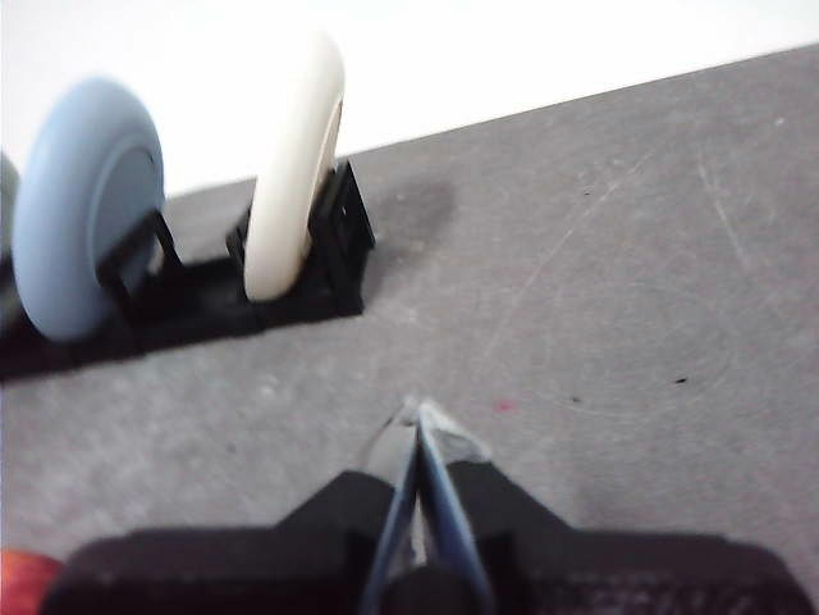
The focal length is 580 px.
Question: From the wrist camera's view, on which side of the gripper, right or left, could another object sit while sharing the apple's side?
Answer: left

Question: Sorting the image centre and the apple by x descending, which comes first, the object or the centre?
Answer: the centre

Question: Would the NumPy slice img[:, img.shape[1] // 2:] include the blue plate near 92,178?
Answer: no

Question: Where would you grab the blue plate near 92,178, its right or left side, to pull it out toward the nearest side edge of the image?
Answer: left

